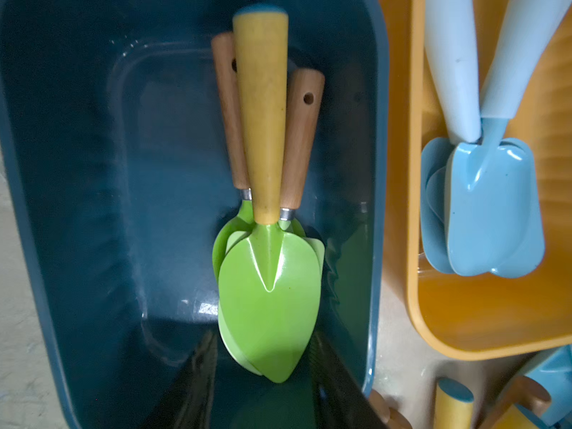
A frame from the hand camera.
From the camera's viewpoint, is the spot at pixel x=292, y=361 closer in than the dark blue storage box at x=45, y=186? No
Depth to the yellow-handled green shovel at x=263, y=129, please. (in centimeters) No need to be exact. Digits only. 12
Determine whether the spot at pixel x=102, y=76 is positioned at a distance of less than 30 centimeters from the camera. Yes
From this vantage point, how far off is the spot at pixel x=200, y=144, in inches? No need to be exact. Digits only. 6
